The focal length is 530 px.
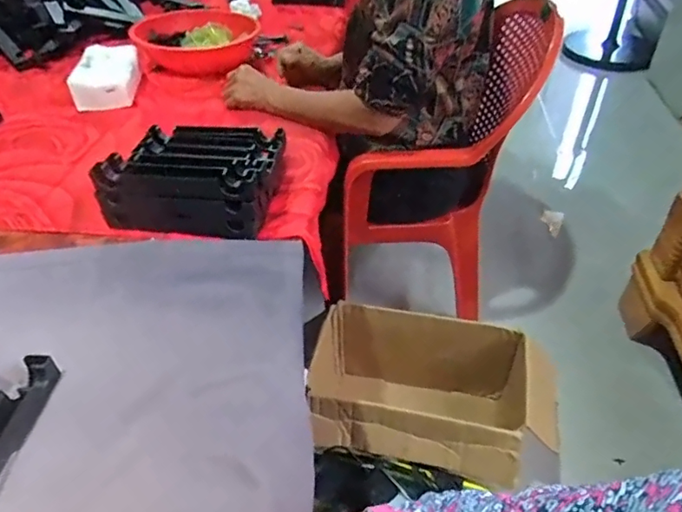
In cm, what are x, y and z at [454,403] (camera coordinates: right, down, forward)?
(23.3, 30.4, 108.0)

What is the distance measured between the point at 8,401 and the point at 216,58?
2.682 ft

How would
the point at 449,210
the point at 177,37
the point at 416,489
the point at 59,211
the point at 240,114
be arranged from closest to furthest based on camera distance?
the point at 59,211 → the point at 416,489 → the point at 240,114 → the point at 449,210 → the point at 177,37

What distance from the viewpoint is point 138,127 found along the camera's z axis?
89.9 cm

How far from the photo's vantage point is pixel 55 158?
835 mm

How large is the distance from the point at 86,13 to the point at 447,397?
1.126 m

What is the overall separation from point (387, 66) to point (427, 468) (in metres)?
0.626

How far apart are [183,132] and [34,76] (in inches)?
20.86

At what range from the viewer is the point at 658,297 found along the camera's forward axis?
3.690 feet

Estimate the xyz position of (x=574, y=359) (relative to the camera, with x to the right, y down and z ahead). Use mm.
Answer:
(587, 260, 1306)

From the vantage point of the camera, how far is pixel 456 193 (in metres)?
0.987

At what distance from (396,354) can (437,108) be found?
0.487m

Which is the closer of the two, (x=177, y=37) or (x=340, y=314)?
(x=340, y=314)

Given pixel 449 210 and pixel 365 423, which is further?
pixel 449 210

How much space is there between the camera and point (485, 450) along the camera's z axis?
0.831m

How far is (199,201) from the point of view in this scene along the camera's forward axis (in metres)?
0.642

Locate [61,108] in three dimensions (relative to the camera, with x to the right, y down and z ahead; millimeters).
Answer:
(-499, -263, 962)

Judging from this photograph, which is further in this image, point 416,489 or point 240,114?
point 240,114

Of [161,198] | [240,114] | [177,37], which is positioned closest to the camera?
[161,198]

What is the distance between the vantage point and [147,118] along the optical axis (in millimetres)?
930

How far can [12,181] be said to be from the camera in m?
0.777

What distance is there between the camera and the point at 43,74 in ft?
3.572

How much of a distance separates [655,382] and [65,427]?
123.3 centimetres
